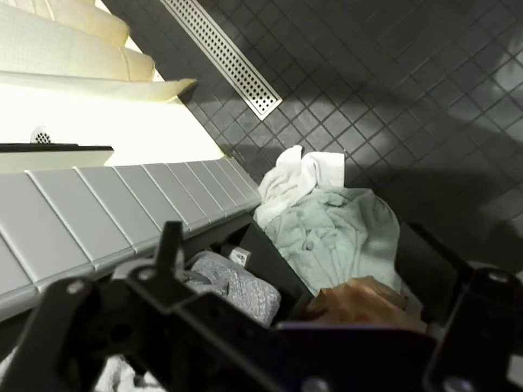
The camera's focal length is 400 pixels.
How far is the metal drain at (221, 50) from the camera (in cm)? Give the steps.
Actual size ≈ 7.5 cm
Edges: (210, 60), (232, 41)
Apparent size = √((232 - 210)² + (60 - 41)²) = 29 px
Depth = focal length · actual size / apparent size = 400 · 7.5 / 29 = 103.4 cm
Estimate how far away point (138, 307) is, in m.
0.109
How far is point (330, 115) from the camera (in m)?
0.979
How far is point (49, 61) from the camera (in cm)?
77.4
